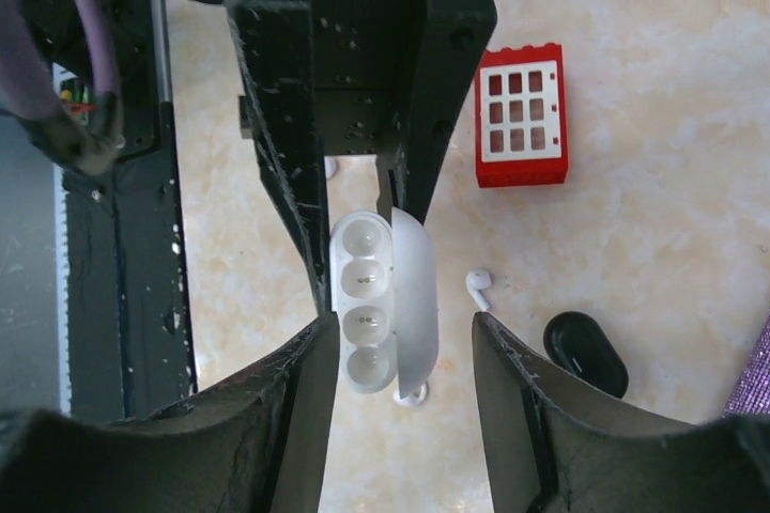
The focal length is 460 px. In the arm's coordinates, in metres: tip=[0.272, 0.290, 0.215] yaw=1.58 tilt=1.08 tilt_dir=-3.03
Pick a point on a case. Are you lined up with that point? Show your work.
Case: pixel (417, 305)
Spot straight below the gripper: (408, 324)
Error right in the image: about 0.003 m
Error up in the image: about 0.007 m
Image right, in the arm's axes = (cos(yaw), sin(yaw)) = (cos(1.58), sin(1.58)) = (-0.009, 1.000)
Image up, in the arm's axes = (-sin(yaw), cos(yaw)) = (-1.000, -0.009)
Move = error right * image right + error up * image up = 0.003 * (-0.009, 1.000) + 0.007 * (-1.000, -0.009) = (-0.007, 0.003) m
Target = tip + move = (0.272, 0.290) + (-0.007, 0.003) = (0.265, 0.293) m
Length of the move = sqrt((-0.007)^2 + 0.003^2) = 0.008 m
Lined up (within 0.02 m)? 0.008 < 0.02, so yes
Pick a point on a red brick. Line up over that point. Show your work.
Red brick: pixel (521, 112)
Spot straight below the gripper: (408, 324)
Error right in the image: about 0.050 m
Error up in the image: about 0.160 m
Image right, in the arm's axes = (cos(yaw), sin(yaw)) = (cos(1.58), sin(1.58)) = (-0.009, 1.000)
Image up, in the arm's axes = (-sin(yaw), cos(yaw)) = (-1.000, -0.009)
Move = error right * image right + error up * image up = 0.050 * (-0.009, 1.000) + 0.160 * (-1.000, -0.009) = (-0.160, 0.049) m
Target = tip + move = (0.272, 0.290) + (-0.160, 0.049) = (0.112, 0.339) m
Length of the move = sqrt((-0.160)^2 + 0.049^2) = 0.167 m
Lined up before moving (within 0.02 m)? 0.167 >= 0.02, so no
